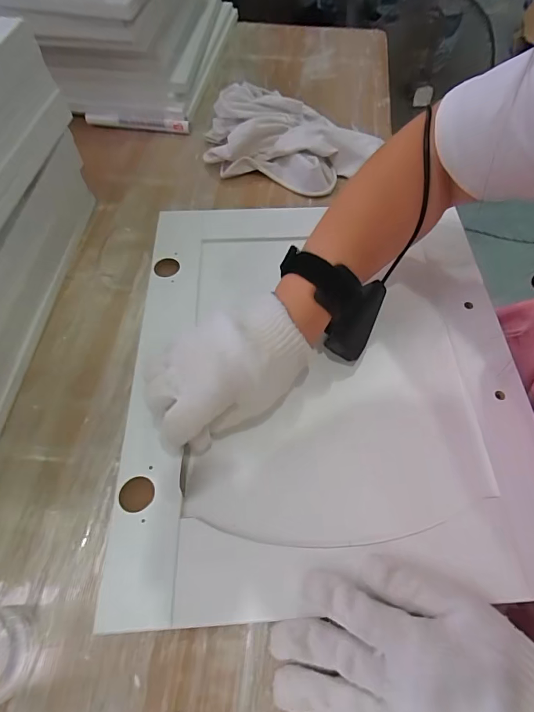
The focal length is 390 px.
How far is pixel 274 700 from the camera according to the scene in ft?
0.766

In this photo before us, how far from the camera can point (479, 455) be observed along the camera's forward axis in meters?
0.296

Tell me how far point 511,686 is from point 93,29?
2.170ft

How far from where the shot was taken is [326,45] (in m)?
0.654

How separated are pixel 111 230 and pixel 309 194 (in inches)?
9.28

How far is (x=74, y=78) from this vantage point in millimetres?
530

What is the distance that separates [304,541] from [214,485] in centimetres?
7.8

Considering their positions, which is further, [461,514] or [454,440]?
[454,440]

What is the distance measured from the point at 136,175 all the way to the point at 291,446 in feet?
1.300

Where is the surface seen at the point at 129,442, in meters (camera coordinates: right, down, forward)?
(-0.106, 0.068, 0.311)

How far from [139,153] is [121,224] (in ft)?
0.416

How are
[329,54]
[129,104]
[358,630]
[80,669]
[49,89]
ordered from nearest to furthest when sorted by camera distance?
[358,630], [80,669], [49,89], [129,104], [329,54]

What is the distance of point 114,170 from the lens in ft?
1.651

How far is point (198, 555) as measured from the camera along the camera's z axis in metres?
0.270

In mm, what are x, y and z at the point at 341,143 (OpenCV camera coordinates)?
(92, -259, 471)

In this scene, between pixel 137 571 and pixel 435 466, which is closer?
pixel 137 571

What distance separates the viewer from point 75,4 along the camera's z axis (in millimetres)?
418

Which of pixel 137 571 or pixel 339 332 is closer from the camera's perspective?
pixel 137 571

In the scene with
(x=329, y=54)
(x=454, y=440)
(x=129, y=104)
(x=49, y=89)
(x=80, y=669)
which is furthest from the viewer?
(x=329, y=54)

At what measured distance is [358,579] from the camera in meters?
0.250

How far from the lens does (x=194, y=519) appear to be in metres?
0.283

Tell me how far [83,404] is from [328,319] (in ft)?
0.733

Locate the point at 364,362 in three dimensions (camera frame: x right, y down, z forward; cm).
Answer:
(8.8, 0.7, 34.2)
